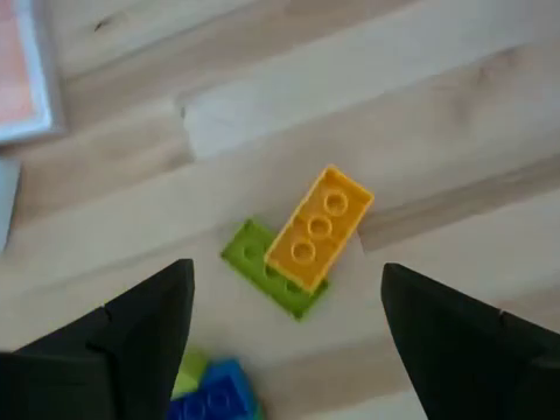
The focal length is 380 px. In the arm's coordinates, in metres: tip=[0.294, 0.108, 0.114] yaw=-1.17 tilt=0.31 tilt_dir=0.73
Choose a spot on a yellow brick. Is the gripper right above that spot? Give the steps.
Yellow brick: pixel (320, 228)
Going straight down, the gripper lands at: (291, 233)
Gap right in the picture ≈ 0.015 m
Gap up in the picture ≈ 0.003 m
Picture right, in the arm's axes = (cos(yaw), sin(yaw)) = (cos(-1.17), sin(-1.17)) = (0.390, -0.921)
Picture up, in the arm's axes = (-sin(yaw), cos(yaw)) = (0.921, 0.390)
Move = gap right × picture right + gap up × picture up = 0.015 × (0.390, -0.921) + 0.003 × (0.921, 0.390) = (0.009, -0.013) m
Target = tip + move = (0.294, 0.108) + (0.009, -0.013) = (0.303, 0.095) m
Length of the move = √(0.009² + (-0.013)²) = 0.016 m
Lined up (within 0.02 m)? 0.016 < 0.02, so yes
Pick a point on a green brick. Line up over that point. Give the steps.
Green brick: pixel (265, 267)
Going straight down, the gripper lands at: (291, 233)
Gap right in the picture ≈ -0.016 m
Gap up in the picture ≈ -0.023 m
Picture right, in the arm's axes = (cos(yaw), sin(yaw)) = (cos(-1.17), sin(-1.17)) = (0.390, -0.921)
Picture up, in the arm's axes = (-sin(yaw), cos(yaw)) = (0.921, 0.390)
Move = gap right × picture right + gap up × picture up = -0.016 × (0.390, -0.921) + (-0.023) × (0.921, 0.390) = (-0.027, 0.006) m
Target = tip + move = (0.294, 0.108) + (-0.027, 0.006) = (0.267, 0.114) m
Length of the move = √((-0.027)² + 0.006²) = 0.028 m
Lined up to begin with (within 0.02 m)? 0.028 ≥ 0.02, so no
